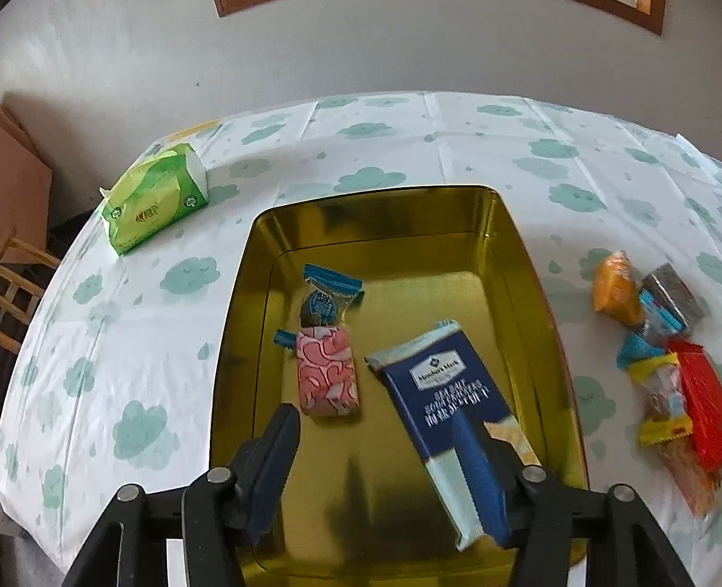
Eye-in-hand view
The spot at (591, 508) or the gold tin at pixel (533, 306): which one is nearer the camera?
the spot at (591, 508)
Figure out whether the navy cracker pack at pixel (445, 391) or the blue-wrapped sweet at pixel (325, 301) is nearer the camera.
the navy cracker pack
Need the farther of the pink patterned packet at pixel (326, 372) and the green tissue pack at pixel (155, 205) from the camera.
the green tissue pack
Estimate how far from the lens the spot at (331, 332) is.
approximately 18.6 cm
